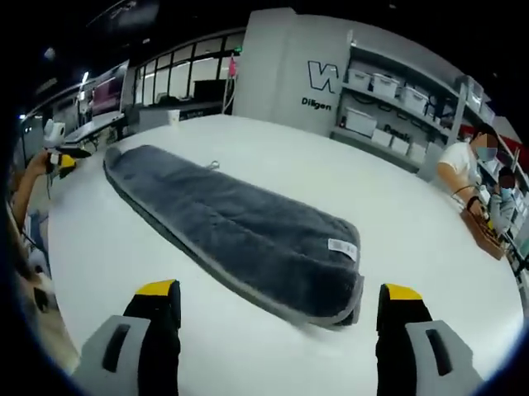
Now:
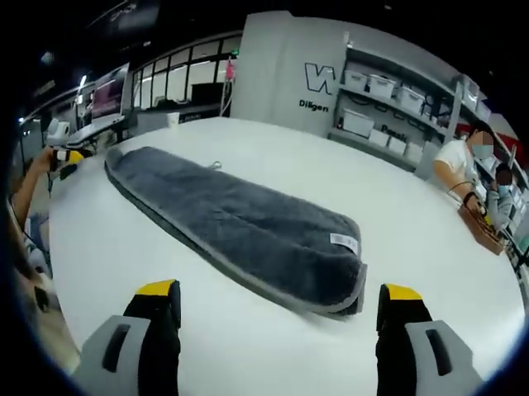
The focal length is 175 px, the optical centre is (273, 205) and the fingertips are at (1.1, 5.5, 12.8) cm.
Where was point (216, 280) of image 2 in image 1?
[211, 287]
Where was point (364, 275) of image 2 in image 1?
[361, 287]
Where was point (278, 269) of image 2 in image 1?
[273, 278]
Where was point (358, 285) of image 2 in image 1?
[354, 298]
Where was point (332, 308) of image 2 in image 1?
[327, 320]
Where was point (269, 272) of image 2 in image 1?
[263, 281]
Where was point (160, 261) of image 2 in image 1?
[155, 265]
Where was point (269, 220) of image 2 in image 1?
[266, 225]
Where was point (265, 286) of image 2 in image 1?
[260, 296]
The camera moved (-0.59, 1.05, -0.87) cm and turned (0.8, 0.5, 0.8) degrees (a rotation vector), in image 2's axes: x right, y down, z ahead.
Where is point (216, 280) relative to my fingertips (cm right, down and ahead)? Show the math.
Same point in image 1: (211, 287)
Lens distortion: too large to triangulate
Depth by eye ≈ 18.0 cm
Right of the camera ≈ -6.6 cm
Down from the camera ≈ 8.7 cm
Offset = (right, down, depth) - fingertips = (-6.6, 8.7, 18.0) - (1.1, 5.5, 12.8) = (-7.7, 3.2, 5.2) cm
Would closing now pinch that exact spot? no
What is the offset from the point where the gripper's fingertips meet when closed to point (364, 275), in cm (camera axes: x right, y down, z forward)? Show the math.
Same point in image 1: (361, 287)
Lens distortion: too large to triangulate
Depth by eye ≈ 13.4 cm
Right of the camera ≈ 8.3 cm
Down from the camera ≈ 6.4 cm
Offset = (right, down, depth) - fingertips = (8.3, 6.4, 13.4) - (1.1, 5.5, 12.8) = (7.2, 0.9, 0.6) cm
Would closing now pinch that exact spot? no
